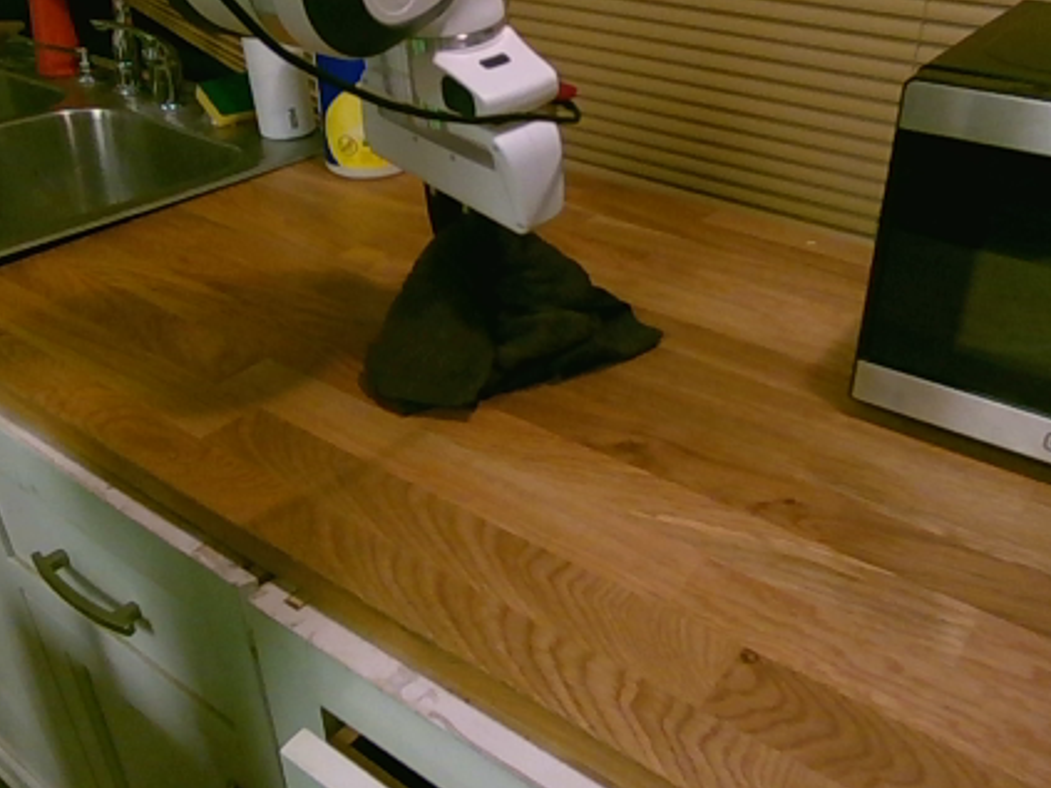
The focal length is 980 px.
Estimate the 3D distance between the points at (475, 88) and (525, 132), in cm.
4.2
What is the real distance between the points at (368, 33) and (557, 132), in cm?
14.5
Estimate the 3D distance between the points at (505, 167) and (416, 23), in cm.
10.6
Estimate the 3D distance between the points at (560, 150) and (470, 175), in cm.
6.9
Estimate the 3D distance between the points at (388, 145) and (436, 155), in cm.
6.5
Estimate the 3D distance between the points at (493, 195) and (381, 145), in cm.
14.0
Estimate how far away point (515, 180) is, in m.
0.63
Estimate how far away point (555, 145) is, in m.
0.64
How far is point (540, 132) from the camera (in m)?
0.63
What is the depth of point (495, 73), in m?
0.62
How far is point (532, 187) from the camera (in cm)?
63.7
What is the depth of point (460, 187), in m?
0.69
